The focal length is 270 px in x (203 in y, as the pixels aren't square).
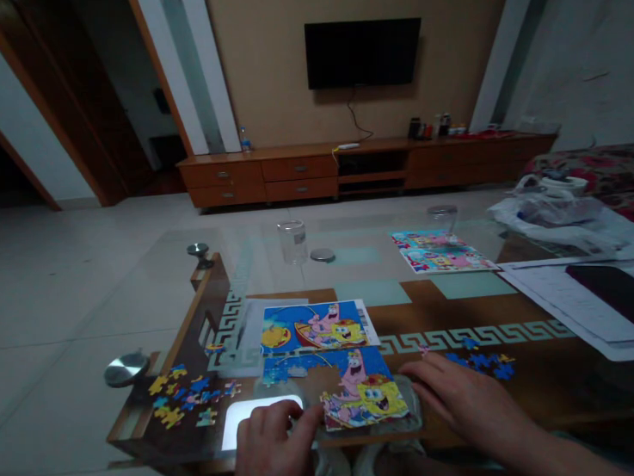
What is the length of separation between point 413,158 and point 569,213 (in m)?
1.27

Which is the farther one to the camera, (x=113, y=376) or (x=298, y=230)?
(x=298, y=230)

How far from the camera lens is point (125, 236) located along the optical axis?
1.63 m

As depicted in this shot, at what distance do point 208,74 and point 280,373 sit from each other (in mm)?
1980

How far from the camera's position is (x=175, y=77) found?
4.869 ft

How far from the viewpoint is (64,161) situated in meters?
1.79

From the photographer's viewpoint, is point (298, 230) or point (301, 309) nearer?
point (301, 309)

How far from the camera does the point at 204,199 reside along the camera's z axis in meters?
1.69

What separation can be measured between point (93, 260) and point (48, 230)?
2.520ft

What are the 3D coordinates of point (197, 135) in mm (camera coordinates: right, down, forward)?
(-784, -890, 1706)

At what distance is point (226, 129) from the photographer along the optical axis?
1725 mm

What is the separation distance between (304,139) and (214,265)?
155.3cm

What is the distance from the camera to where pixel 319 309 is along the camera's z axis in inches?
17.23

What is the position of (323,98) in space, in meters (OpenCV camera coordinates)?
(0.042, -1.223, 1.749)

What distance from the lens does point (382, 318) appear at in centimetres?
80.6

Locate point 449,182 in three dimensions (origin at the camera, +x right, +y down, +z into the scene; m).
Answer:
(0.916, -0.509, 1.908)

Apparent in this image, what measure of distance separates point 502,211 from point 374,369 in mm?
614

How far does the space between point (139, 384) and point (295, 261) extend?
14.20 inches

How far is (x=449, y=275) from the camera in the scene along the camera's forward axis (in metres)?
0.51

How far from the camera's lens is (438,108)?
196.1 centimetres
